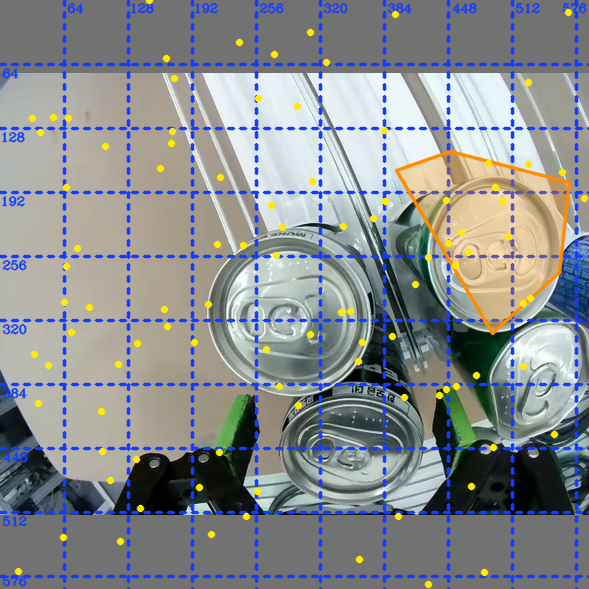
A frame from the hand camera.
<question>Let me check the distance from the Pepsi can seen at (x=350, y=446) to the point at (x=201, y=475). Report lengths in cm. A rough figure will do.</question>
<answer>Approximately 5 centimetres.</answer>
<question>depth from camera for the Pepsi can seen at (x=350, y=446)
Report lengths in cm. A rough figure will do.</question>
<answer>Approximately 11 centimetres.</answer>
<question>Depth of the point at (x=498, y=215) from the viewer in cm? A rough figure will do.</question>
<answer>Approximately 9 centimetres.</answer>
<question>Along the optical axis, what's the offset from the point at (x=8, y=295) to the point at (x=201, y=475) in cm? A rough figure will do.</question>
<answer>Approximately -24 centimetres.</answer>
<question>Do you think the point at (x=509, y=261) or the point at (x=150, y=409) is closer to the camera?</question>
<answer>The point at (x=509, y=261).</answer>
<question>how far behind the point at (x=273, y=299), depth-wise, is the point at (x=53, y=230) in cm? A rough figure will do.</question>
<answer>Approximately 19 centimetres.</answer>
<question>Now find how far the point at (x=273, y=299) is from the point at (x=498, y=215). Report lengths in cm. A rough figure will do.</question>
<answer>Approximately 8 centimetres.</answer>
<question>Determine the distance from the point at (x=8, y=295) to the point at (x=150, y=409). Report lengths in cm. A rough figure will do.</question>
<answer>Approximately 26 centimetres.</answer>
